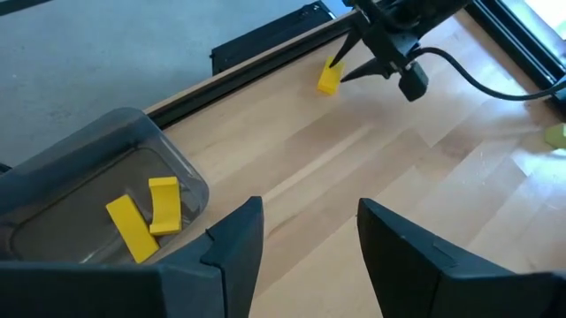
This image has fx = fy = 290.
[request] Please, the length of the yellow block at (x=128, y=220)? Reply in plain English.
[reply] End to end, the yellow block at (x=128, y=220) spans about 0.073 m.
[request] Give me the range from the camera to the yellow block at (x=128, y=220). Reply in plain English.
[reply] The yellow block at (x=128, y=220) lies at roughly 0.312 m from the camera.
